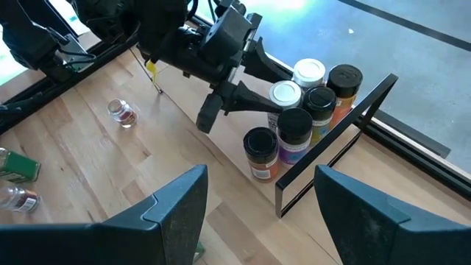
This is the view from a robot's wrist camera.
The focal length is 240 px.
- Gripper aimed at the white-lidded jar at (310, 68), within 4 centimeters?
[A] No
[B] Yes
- [A]
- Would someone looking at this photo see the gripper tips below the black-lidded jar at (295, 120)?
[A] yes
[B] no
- [A]
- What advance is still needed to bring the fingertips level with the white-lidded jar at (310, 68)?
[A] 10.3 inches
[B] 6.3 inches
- [A]
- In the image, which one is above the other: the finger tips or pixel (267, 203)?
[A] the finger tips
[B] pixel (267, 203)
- [A]
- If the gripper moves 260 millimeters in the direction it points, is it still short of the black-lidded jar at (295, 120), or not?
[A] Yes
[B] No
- [B]
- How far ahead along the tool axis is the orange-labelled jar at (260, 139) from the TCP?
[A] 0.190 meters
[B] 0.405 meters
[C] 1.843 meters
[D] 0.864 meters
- [A]
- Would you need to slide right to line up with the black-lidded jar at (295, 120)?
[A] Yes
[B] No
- [A]
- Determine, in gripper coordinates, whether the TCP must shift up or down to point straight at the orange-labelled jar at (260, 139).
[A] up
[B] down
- [B]
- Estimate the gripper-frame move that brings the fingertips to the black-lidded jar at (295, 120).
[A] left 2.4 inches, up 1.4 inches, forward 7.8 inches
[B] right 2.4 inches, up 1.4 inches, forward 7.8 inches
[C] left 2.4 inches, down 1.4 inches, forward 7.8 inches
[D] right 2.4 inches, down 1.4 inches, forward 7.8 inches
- [D]
